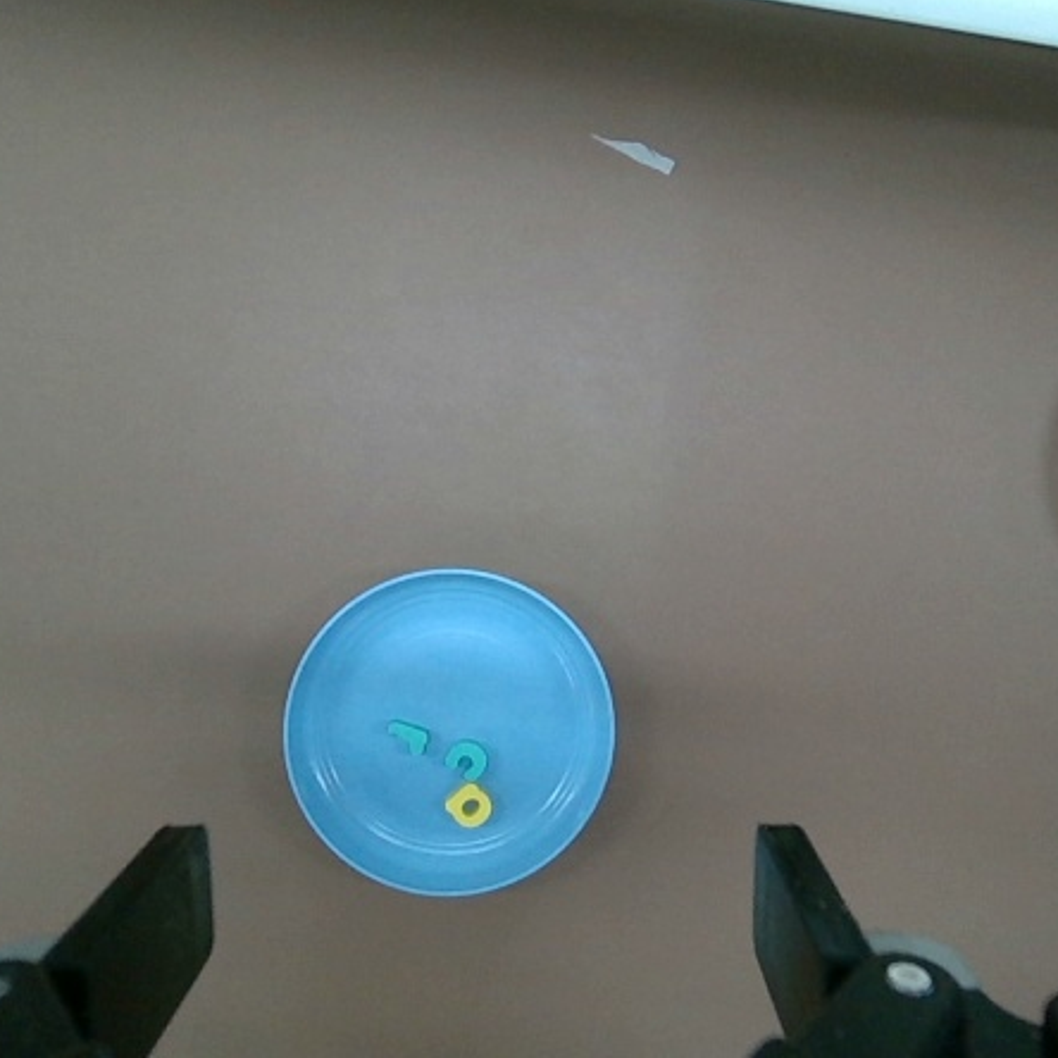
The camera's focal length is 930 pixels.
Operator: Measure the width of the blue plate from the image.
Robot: Around 0.198 meters.
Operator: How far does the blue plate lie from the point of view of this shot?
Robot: Around 0.572 meters.
